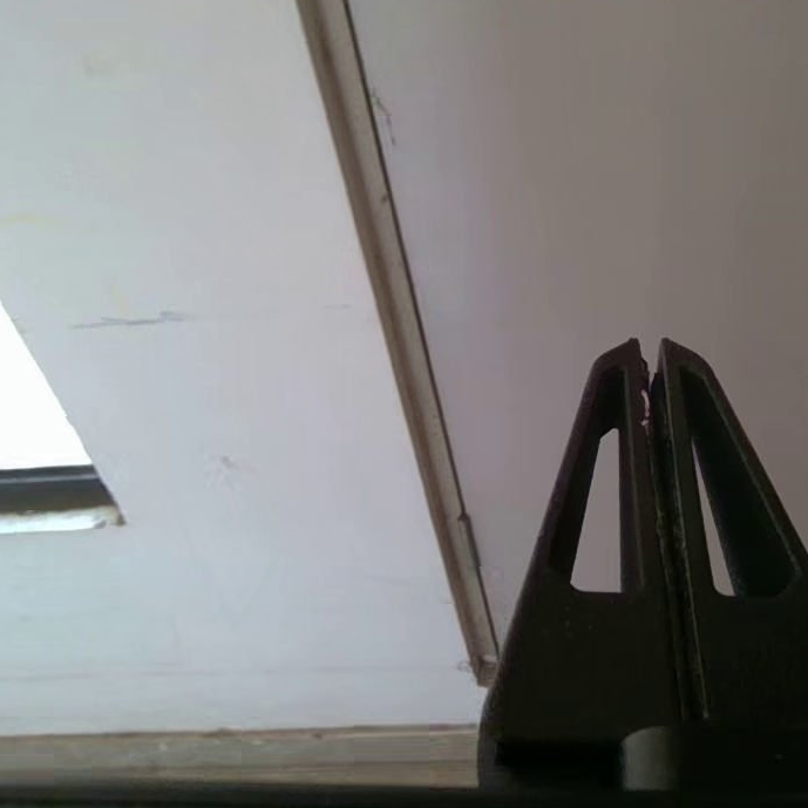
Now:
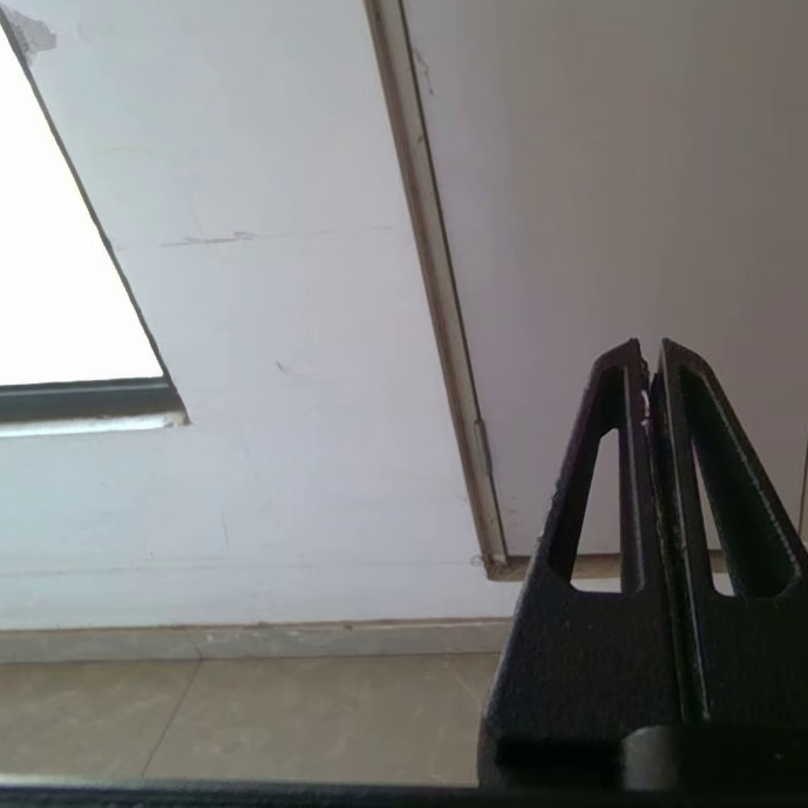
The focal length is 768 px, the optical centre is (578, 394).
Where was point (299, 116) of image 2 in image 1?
[231, 177]
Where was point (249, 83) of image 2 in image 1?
[167, 138]
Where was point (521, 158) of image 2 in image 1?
[507, 222]
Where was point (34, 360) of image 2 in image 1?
out of view
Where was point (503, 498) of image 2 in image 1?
[493, 598]
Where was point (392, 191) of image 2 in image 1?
[350, 264]
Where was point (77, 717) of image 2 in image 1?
out of view
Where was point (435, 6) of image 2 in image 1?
[397, 41]
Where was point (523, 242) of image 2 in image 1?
[511, 318]
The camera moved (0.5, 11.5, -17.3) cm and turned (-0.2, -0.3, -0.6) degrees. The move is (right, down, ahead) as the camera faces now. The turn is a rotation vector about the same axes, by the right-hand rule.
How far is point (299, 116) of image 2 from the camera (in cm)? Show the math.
In image 1: (231, 177)
Lens distortion: small
Corrected for the turn = (231, 177) rotated by (0.2, 0.3, 0.6) degrees = (238, 171)
Parallax in x = 238 - 299 = -61 px
Pixels from centre = 238 - 578 = -340 px
Depth = (focal length * move right - pixels from centre * move ahead) / parallax = (768 * 0.5 - (-340) * (-17.3)) / (-61) = (384 - 5882) / (-61) = -5498 / (-61) = 90.1 cm
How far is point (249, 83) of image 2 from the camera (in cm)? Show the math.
In image 1: (167, 138)
Lens distortion: small
Corrected for the turn = (167, 138) rotated by (0.2, 0.3, 0.6) degrees = (174, 131)
Parallax in x = 174 - 249 = -75 px
Pixels from centre = 174 - 578 = -404 px
Depth = (focal length * move right - pixels from centre * move ahead) / parallax = (768 * 0.5 - (-404) * (-17.3)) / (-75) = (384 - 6989.2) / (-75) = -6605.2 / (-75) = 88.1 cm
